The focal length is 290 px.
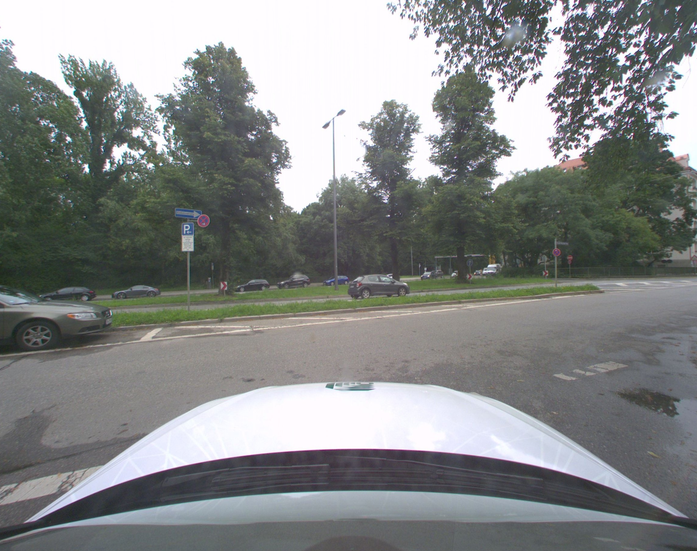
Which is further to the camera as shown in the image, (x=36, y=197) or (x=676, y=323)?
(x=36, y=197)

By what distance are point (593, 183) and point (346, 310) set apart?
27.2 ft

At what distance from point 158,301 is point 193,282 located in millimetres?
29767

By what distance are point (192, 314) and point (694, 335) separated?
43.1 feet

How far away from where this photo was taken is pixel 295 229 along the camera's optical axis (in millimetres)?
50703

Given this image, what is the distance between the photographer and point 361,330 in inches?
299

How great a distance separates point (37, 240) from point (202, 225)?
130ft

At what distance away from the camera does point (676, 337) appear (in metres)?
6.49

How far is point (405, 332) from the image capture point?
24.1ft

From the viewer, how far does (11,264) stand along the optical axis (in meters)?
29.4

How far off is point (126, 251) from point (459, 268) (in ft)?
136

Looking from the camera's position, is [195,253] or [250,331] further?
[195,253]

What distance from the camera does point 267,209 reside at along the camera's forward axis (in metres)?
19.2

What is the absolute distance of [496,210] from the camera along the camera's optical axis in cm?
2902

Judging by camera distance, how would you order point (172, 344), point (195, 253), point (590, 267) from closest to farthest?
point (172, 344) < point (590, 267) < point (195, 253)

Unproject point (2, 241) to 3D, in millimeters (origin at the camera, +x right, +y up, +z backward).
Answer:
(-32861, 3165, -27445)

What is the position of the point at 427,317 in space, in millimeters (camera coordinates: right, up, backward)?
(2523, -1319, -9474)

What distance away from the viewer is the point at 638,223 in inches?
1454

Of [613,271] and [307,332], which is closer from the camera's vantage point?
[307,332]

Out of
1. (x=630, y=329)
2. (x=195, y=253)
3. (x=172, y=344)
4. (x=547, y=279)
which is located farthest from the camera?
(x=195, y=253)

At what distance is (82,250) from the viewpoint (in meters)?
36.2

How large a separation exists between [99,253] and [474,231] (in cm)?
4548

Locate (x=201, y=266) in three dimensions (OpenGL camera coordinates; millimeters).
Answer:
(-21561, 1288, -42734)
